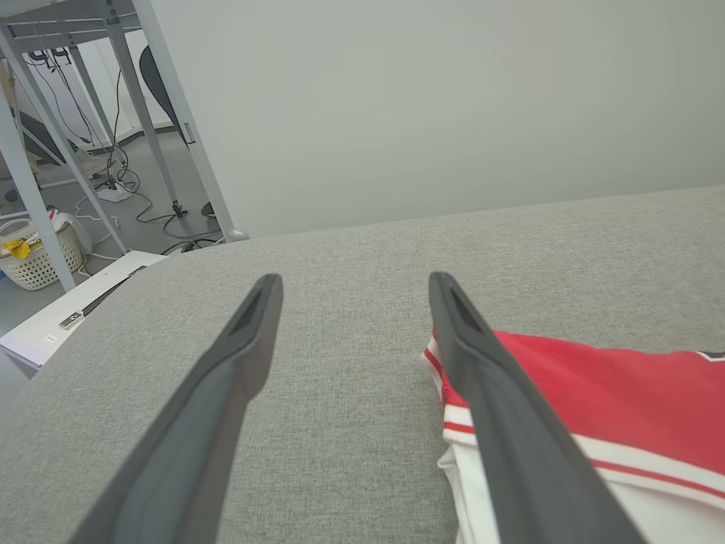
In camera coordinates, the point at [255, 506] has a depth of 177 millimeters.
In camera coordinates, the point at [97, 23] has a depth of 1087 millimeters.
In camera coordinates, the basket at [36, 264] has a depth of 971 millimeters.
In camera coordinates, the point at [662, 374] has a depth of 184 millimeters.
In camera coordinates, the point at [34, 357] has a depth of 558 millimeters.
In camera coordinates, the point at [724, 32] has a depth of 444 millimeters.
